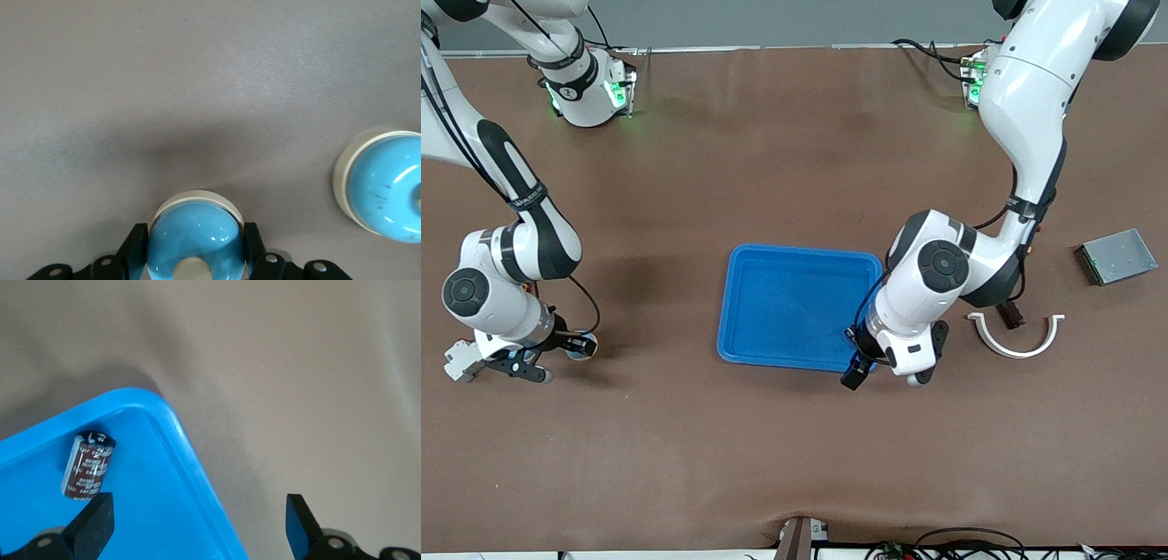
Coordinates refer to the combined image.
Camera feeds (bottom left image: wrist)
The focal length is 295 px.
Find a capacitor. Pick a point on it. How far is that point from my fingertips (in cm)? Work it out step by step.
Where the fingertips would meet: pixel (199, 510), depth ~ 16.4 cm
Capacitor: pixel (88, 465), depth ~ 21.1 cm
Forward = object depth - fingertip depth = 21.1 - 16.4 = 4.7 cm
Right of the fingertips ~ -8.4 cm
Down from the fingertips ~ -1.4 cm
Straight-line distance = sqrt(forward**2 + right**2 + down**2) = sqrt(4.7**2 + (-8.4)**2 + (-1.4)**2) = 9.7 cm
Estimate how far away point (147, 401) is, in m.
0.210
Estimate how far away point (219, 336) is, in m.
0.242
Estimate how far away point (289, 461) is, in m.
0.293
